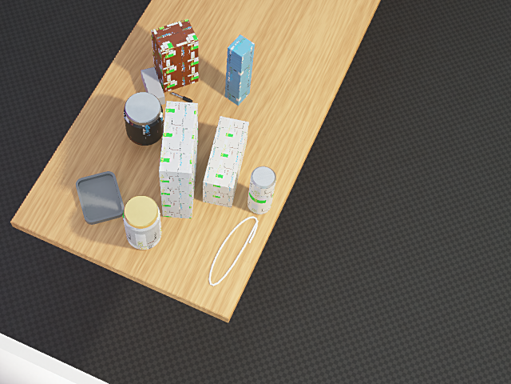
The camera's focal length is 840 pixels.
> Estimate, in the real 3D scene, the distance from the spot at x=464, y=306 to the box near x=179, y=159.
Approx. 1.16 m
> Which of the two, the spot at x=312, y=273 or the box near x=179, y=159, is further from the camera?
The spot at x=312, y=273
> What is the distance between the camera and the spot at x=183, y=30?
Approx. 1.85 m
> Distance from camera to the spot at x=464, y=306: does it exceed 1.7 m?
Yes
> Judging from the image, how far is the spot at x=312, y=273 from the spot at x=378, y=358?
Approx. 0.30 m
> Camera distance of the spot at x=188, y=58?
Approx. 1.88 m
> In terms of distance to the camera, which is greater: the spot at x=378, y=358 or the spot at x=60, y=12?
The spot at x=60, y=12
